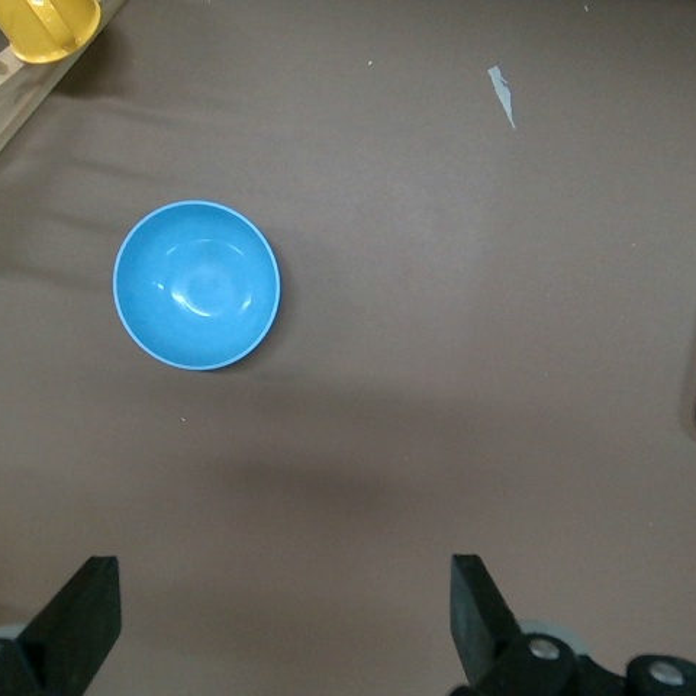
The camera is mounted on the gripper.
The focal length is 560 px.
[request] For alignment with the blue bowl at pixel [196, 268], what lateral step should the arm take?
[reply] Left by 0.100m.
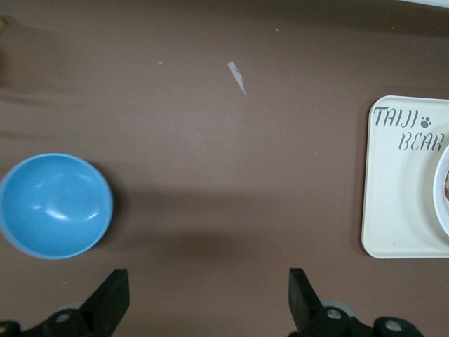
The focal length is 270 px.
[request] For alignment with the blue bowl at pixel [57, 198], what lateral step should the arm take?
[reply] Left by 0.227m.
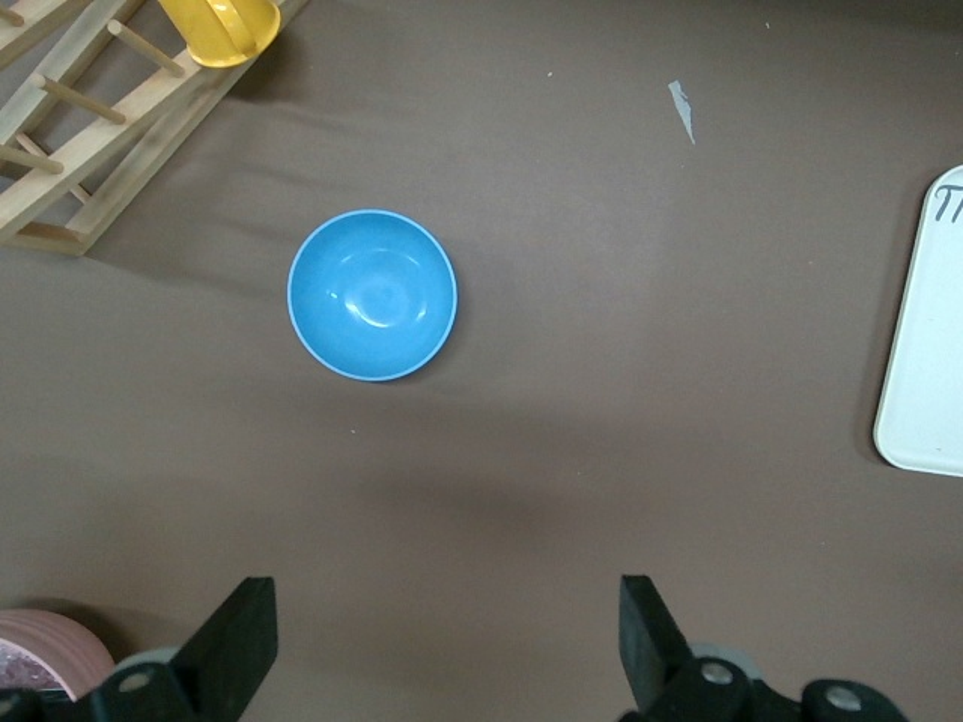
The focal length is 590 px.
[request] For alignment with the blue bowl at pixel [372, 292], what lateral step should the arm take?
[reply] Left by 0.088m.
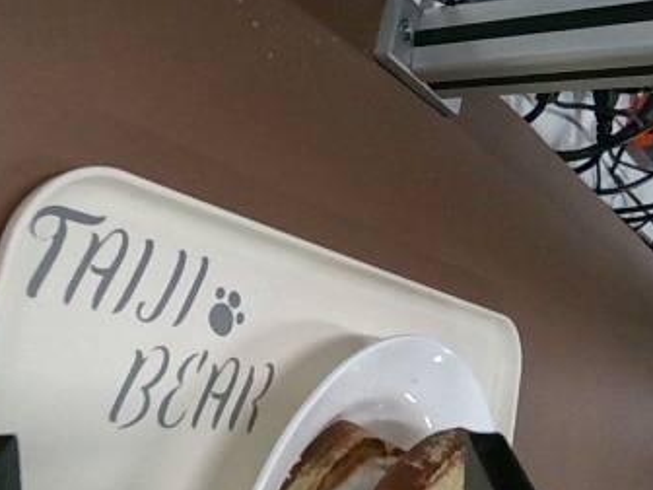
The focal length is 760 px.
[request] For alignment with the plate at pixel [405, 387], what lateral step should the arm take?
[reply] Right by 0.069m.
